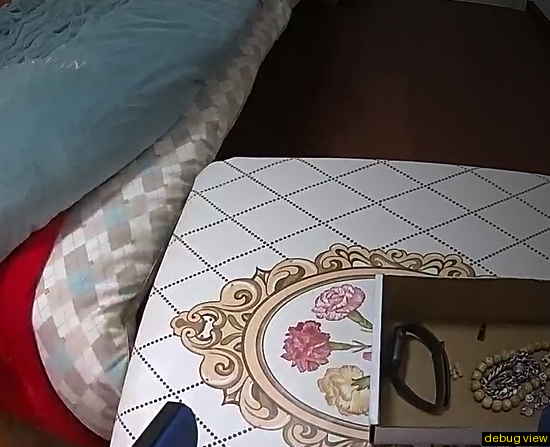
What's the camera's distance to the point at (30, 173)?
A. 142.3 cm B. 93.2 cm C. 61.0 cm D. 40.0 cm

D. 40.0 cm

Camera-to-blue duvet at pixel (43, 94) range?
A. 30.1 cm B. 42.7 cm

B. 42.7 cm

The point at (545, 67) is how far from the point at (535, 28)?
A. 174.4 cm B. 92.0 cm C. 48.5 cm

C. 48.5 cm

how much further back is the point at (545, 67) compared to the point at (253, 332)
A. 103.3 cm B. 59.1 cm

A. 103.3 cm

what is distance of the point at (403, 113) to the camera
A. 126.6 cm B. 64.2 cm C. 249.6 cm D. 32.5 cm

A. 126.6 cm

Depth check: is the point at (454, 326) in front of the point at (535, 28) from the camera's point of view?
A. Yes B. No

A. Yes

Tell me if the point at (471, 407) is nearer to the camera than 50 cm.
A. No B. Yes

B. Yes

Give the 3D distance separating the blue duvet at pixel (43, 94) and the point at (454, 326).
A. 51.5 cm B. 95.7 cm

A. 51.5 cm

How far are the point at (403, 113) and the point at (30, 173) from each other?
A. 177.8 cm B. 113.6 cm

B. 113.6 cm

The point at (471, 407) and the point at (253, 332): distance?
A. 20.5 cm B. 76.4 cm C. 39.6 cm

A. 20.5 cm

